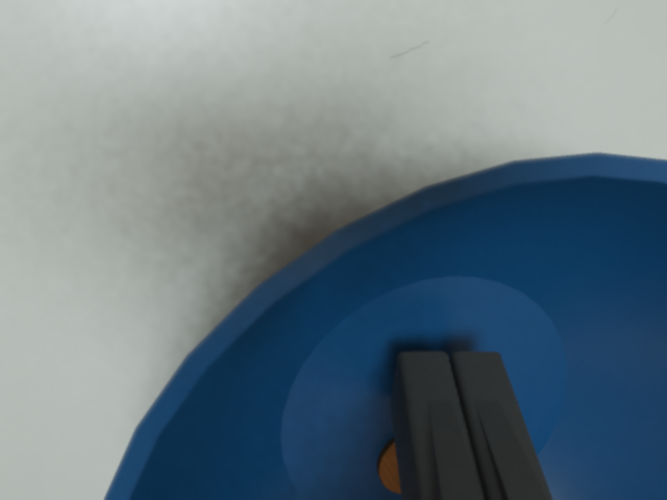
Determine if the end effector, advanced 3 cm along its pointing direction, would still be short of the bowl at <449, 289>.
Nope
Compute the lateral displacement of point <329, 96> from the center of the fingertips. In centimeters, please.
Close to 2.4 cm to the left.
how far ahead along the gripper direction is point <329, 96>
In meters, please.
0.025 m along the approach axis.
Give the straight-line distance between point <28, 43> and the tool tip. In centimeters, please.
That's about 9.9 cm.
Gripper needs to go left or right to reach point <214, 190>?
For point <214, 190>, it's left.
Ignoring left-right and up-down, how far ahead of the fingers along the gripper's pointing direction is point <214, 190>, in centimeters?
1.5 cm along the approach axis.
